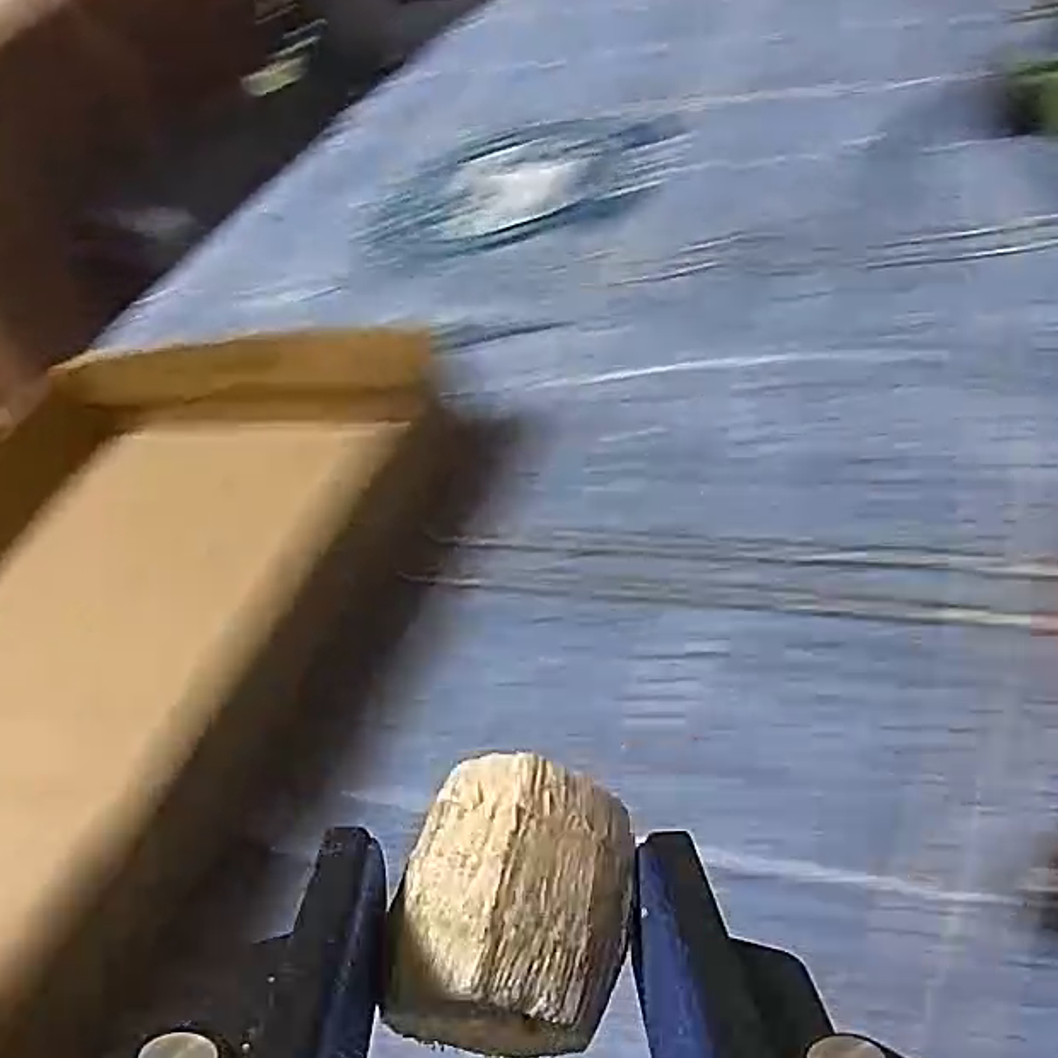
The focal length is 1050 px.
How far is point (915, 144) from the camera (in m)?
0.373
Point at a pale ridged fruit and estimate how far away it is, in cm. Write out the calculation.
Pixel: (514, 908)
Endpoints: (481, 1055), (549, 757)
Span in the image = sqrt((549 - 481)**2 + (1055 - 757)**2) = 306 px
Physical span ~ 3.4 cm
Depth = focal length * physical span / span in the image = 1050 * 3.4 / 306 = 11.7 cm
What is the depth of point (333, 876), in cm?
10.8
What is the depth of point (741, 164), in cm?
40.8
